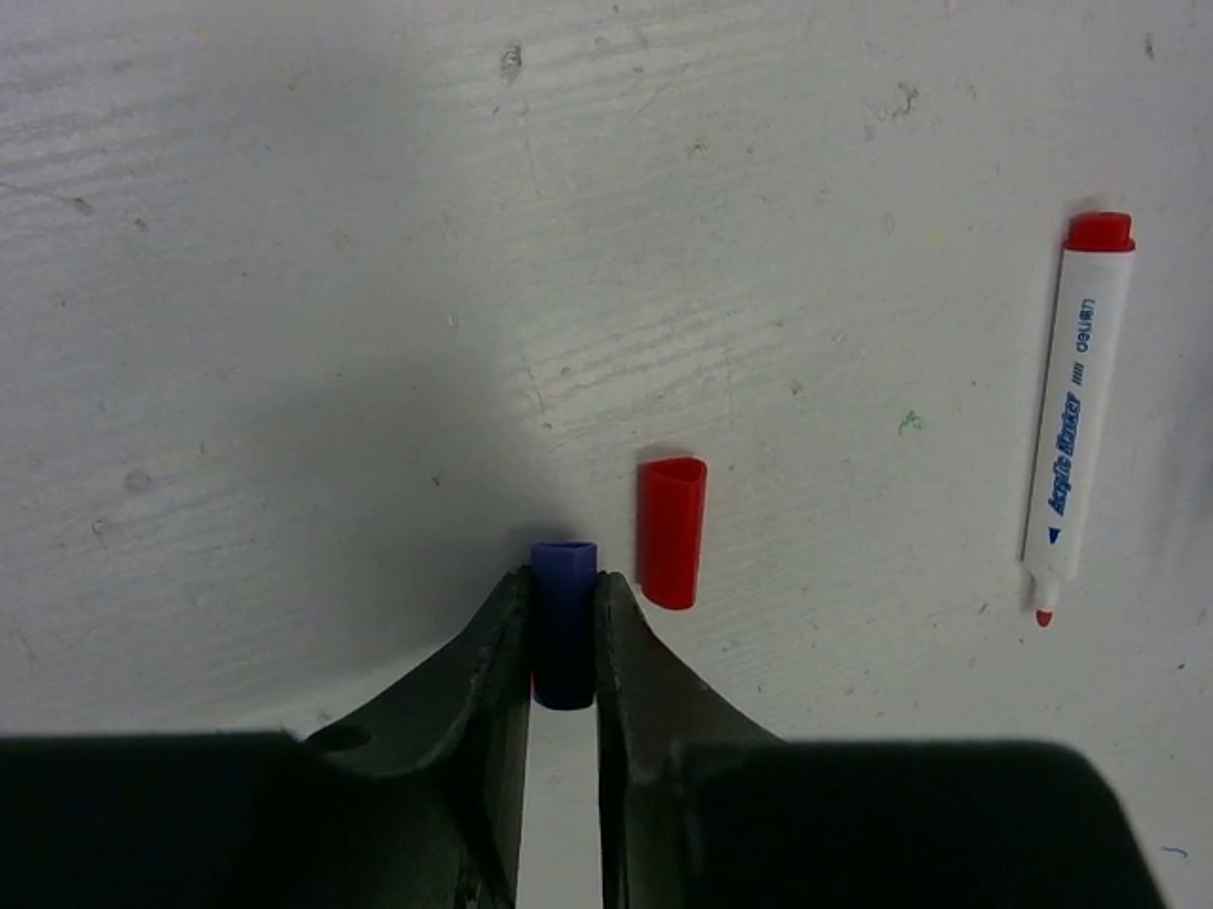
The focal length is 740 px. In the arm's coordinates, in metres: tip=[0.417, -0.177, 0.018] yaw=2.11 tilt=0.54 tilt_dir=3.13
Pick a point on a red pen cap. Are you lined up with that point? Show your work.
Red pen cap: pixel (671, 483)
Where the gripper would land: (570, 569)
Error right in the image ≈ 0.019 m
Error up in the image ≈ 0.020 m
Image right, in the arm's axes = (cos(yaw), sin(yaw)) = (cos(2.11), sin(2.11)) = (-0.513, 0.858)
Image up, in the arm's axes = (-sin(yaw), cos(yaw)) = (-0.858, -0.513)
Move = error right * image right + error up * image up = 0.019 * (-0.513, 0.858) + 0.020 * (-0.858, -0.513) = (-0.027, 0.006) m
New position = tip + move = (0.417, -0.177) + (-0.027, 0.006) = (0.390, -0.171) m
Distance to move = sqrt((-0.027)^2 + 0.006^2) = 0.028 m
Lined up (within 0.02 m)? 0.028 >= 0.02, so no
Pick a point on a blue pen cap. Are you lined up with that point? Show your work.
Blue pen cap: pixel (561, 567)
Where the gripper would land: (570, 569)
Error right in the image ≈ -0.005 m
Error up in the image ≈ 0.011 m
Image right, in the arm's axes = (cos(yaw), sin(yaw)) = (cos(2.11), sin(2.11)) = (-0.513, 0.858)
Image up, in the arm's axes = (-sin(yaw), cos(yaw)) = (-0.858, -0.513)
Move = error right * image right + error up * image up = -0.005 * (-0.513, 0.858) + 0.011 * (-0.858, -0.513) = (-0.007, -0.010) m
New position = tip + move = (0.417, -0.177) + (-0.007, -0.010) = (0.410, -0.187) m
Distance to move = sqrt((-0.007)^2 + (-0.010)^2) = 0.012 m
Lined up (within 0.02 m)? 0.012 < 0.02, so yes
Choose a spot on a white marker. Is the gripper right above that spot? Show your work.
White marker: pixel (1096, 260)
Where the gripper would land: (570, 569)
Error right in the image ≈ 0.115 m
Error up in the image ≈ 0.060 m
Image right, in the arm's axes = (cos(yaw), sin(yaw)) = (cos(2.11), sin(2.11)) = (-0.513, 0.858)
Image up, in the arm's axes = (-sin(yaw), cos(yaw)) = (-0.858, -0.513)
Move = error right * image right + error up * image up = 0.115 * (-0.513, 0.858) + 0.060 * (-0.858, -0.513) = (-0.110, 0.068) m
New position = tip + move = (0.417, -0.177) + (-0.110, 0.068) = (0.307, -0.109) m
Distance to move = sqrt((-0.110)^2 + 0.068^2) = 0.129 m
Lined up (within 0.02 m)? 0.129 >= 0.02, so no
